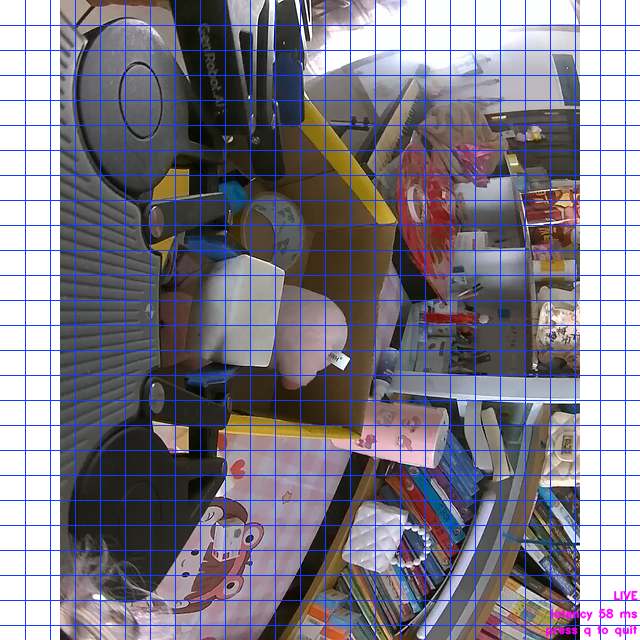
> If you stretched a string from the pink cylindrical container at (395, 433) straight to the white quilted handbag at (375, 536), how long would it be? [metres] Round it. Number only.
0.21
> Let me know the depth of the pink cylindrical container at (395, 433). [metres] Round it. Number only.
0.36
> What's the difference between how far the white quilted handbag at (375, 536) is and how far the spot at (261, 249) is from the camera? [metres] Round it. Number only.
0.06
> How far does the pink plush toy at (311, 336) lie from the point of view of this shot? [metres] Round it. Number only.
0.23
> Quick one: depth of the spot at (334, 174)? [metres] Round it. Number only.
0.27
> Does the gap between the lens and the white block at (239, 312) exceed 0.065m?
Yep
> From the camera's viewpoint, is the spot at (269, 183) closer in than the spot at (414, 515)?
Yep
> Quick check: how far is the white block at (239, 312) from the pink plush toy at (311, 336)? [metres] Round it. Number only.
0.12
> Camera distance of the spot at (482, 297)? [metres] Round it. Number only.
0.81
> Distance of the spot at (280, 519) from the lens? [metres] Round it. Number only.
0.34
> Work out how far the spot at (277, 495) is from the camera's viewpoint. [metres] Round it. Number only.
0.33
